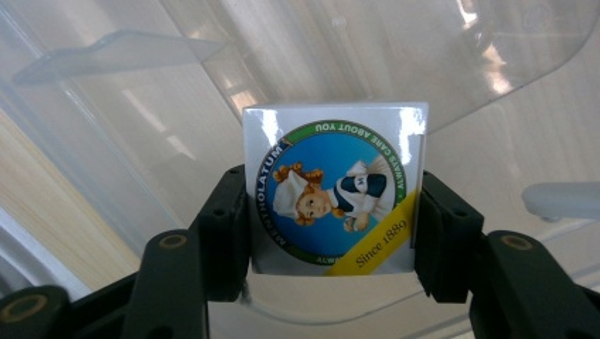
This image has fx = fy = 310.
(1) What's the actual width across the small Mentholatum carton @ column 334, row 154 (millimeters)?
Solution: Looks like 46mm.
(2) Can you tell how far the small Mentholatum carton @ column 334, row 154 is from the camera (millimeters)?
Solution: I'd estimate 79mm.
